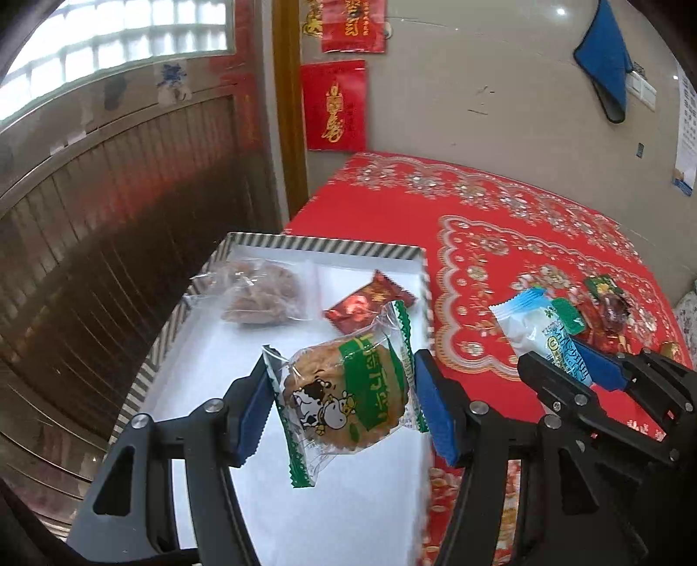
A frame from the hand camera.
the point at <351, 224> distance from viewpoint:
37.4 centimetres
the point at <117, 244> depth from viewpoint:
28.2 centimetres
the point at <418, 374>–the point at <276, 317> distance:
15.4 centimetres
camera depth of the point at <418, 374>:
10.6 centimetres
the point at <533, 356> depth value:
11.0 centimetres
